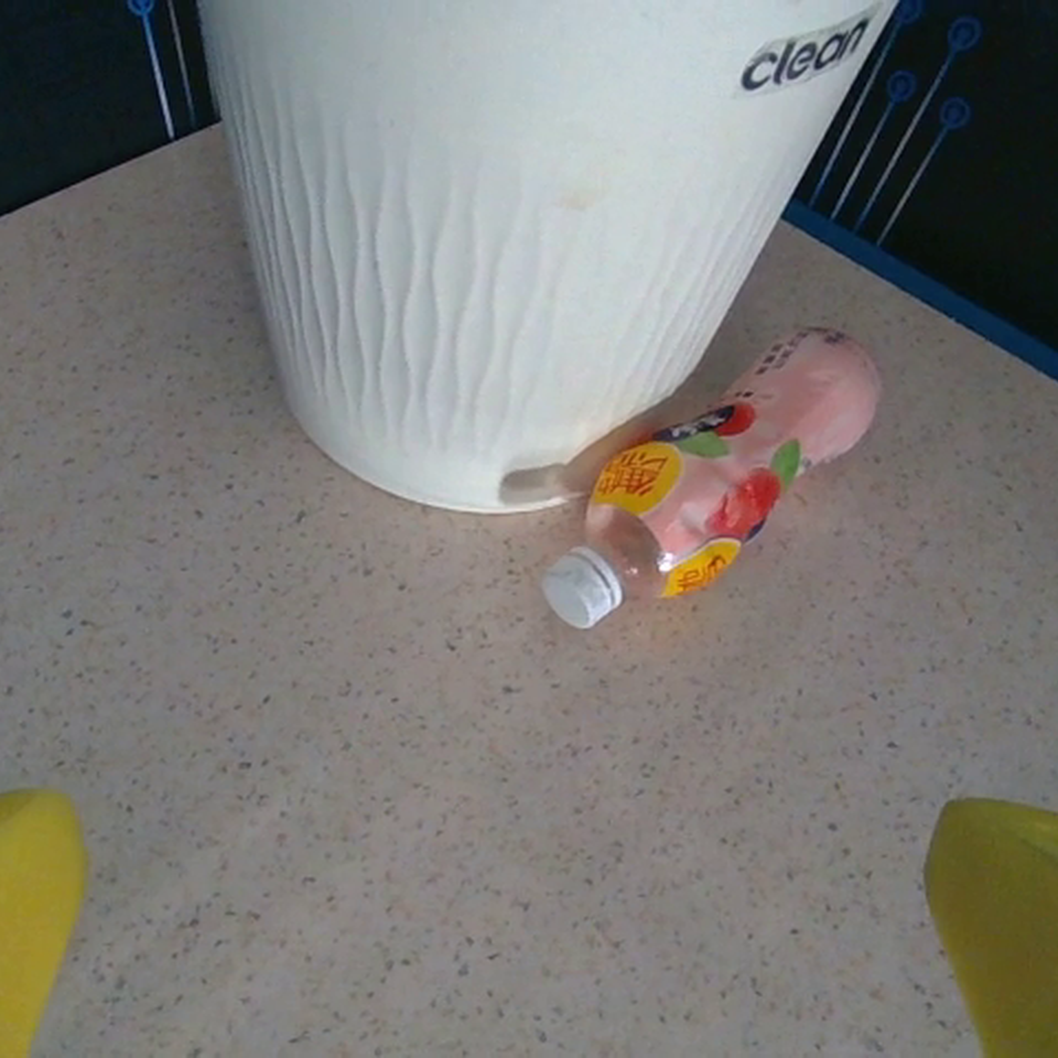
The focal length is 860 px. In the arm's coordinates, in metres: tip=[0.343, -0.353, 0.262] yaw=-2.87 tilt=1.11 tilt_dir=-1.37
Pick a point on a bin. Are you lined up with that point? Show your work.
Bin: at (490, 265)
Spot straight below the gripper: (407, 1049)
Error right in the picture ≈ 0.008 m
Error up in the picture ≈ 0.210 m
Picture right, in the arm's axes = (cos(yaw), sin(yaw)) = (cos(-2.87), sin(-2.87)) = (-0.963, -0.268)
Picture up, in the arm's axes = (-sin(yaw), cos(yaw)) = (0.268, -0.963)
Move = error right × picture right + error up × picture up = 0.008 × (-0.963, -0.268) + 0.210 × (0.268, -0.963) = (0.049, -0.204) m
Target = tip + move = (0.343, -0.353) + (0.049, -0.204) = (0.392, -0.557) m
Length of the move = √(0.049² + (-0.204)²) = 0.210 m
Lined up (within 0.02 m)? 0.210 ≥ 0.02, so no
